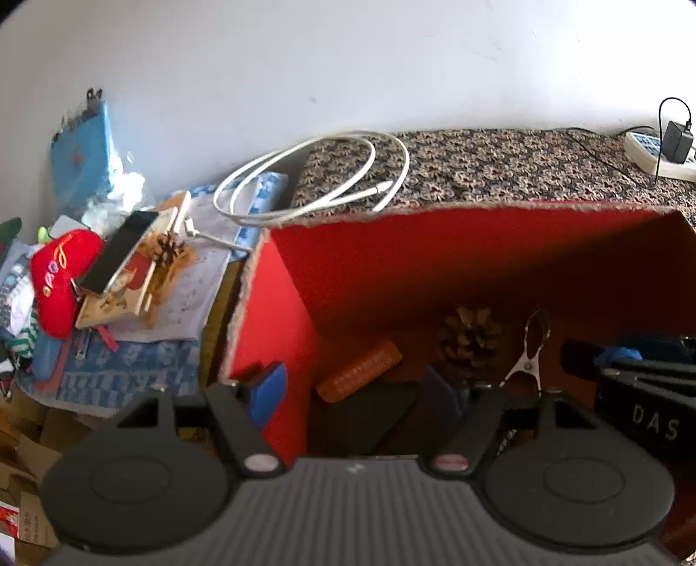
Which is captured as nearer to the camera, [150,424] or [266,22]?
[150,424]

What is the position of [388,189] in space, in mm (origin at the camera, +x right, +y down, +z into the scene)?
(36, -118, 369)

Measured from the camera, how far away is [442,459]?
6.0 centimetres

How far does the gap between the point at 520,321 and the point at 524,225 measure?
9.5cm

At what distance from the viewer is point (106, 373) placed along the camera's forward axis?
0.301m

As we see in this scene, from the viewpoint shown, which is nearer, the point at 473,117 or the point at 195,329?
the point at 195,329

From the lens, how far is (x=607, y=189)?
33.1 cm

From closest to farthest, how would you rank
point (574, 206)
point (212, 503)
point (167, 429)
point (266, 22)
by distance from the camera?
point (212, 503), point (167, 429), point (574, 206), point (266, 22)

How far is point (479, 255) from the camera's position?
18.2 centimetres

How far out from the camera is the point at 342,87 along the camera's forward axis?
0.439m

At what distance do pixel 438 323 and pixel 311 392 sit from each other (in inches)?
4.22

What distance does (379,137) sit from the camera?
1.560 ft

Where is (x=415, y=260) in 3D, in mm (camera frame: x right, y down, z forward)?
(33, -17, 188)

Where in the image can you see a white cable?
[313, 179]

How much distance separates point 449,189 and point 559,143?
24.6 centimetres

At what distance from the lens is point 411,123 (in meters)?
0.481

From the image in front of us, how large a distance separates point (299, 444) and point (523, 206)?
0.200 meters

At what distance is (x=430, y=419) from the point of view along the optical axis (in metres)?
0.199
